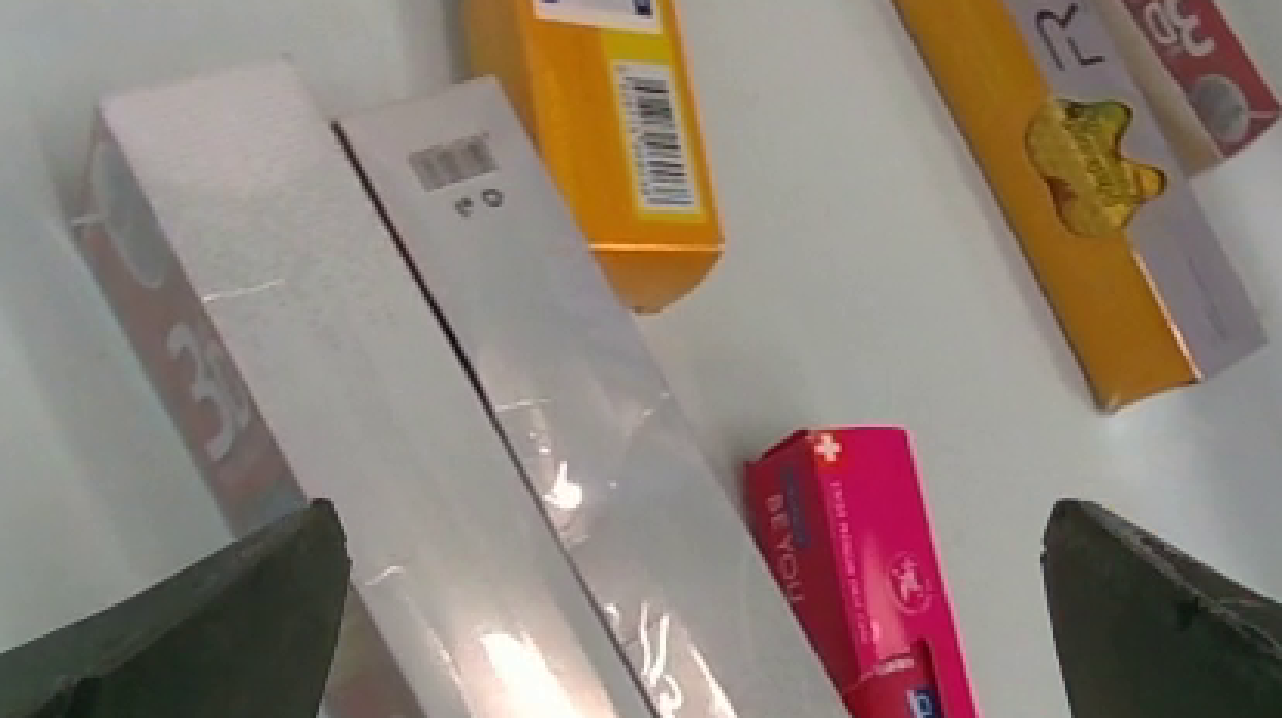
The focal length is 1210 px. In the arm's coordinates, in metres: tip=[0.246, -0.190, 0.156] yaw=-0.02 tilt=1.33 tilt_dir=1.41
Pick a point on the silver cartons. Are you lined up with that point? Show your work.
Silver cartons: at (481, 601)
Spot straight below the gripper: (461, 661)
Offset right in the picture ≈ 0.003 m
Offset up in the picture ≈ 0.011 m
Picture right, in the arm's axes = (cos(yaw), sin(yaw)) = (cos(-0.02), sin(-0.02)) = (1.000, -0.020)
Picture up, in the arm's axes = (-sin(yaw), cos(yaw)) = (0.020, 1.000)
Move = offset right · picture right + offset up · picture up = 0.003 · (1.000, -0.020) + 0.011 · (0.020, 1.000) = (0.003, 0.011) m
Goal = tip + move = (0.246, -0.190) + (0.003, 0.011) = (0.249, -0.179) m
Length of the move = √(0.003² + 0.011²) = 0.011 m
Lined up (within 0.02 m)? 0.011 < 0.02, so yes
